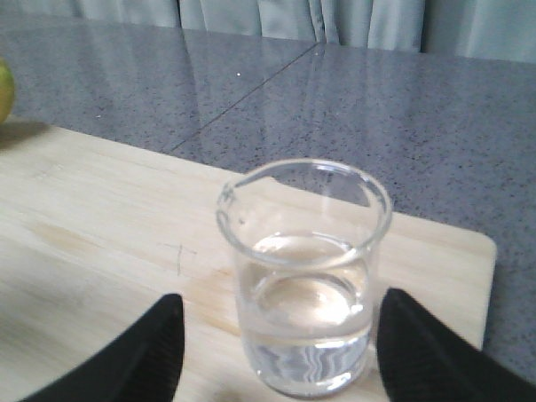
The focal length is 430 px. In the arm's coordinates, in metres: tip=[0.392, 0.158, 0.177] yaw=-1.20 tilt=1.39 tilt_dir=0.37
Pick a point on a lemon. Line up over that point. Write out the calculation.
Lemon: pixel (6, 79)
Spot straight below the gripper: (291, 340)
Offset right in the picture ≈ -0.170 m
Offset up in the picture ≈ 0.192 m
Picture right, in the arm's axes = (cos(yaw), sin(yaw)) = (cos(-1.20), sin(-1.20)) = (0.362, -0.932)
Picture up, in the arm's axes = (-sin(yaw), cos(yaw)) = (0.932, 0.362)
Move = offset right × picture right + offset up × picture up = -0.170 × (0.362, -0.932) + 0.192 × (0.932, 0.362) = (0.117, 0.228) m
New position = tip + move = (0.392, 0.158) + (0.117, 0.228) = (0.509, 0.386) m
Distance to move = √(0.117² + 0.228²) = 0.256 m
Lined up before the move (within 0.02 m)? 0.256 ≥ 0.02, so no
